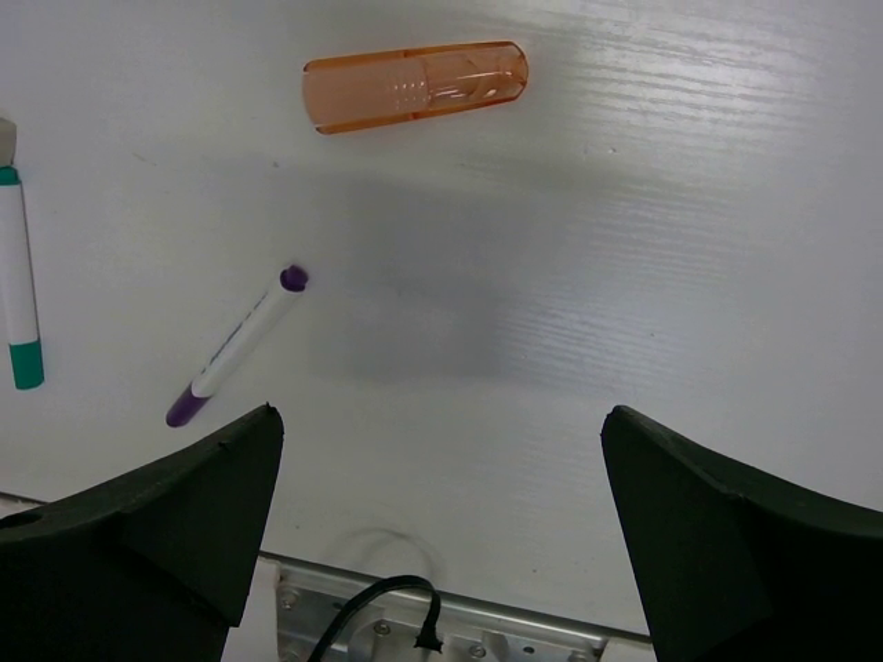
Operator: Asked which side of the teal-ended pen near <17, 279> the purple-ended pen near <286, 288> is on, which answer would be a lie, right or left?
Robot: Left
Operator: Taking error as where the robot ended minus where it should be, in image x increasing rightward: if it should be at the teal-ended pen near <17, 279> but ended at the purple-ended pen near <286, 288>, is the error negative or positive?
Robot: Positive
